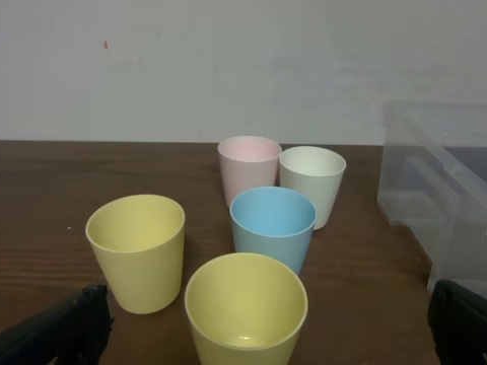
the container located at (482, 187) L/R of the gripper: right
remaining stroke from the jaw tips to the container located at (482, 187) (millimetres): 148
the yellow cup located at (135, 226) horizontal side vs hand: left
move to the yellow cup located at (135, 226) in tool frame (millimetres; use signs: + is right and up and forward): (-114, -92, 176)
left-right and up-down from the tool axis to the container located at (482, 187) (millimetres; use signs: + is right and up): (164, -38)
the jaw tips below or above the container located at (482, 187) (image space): below
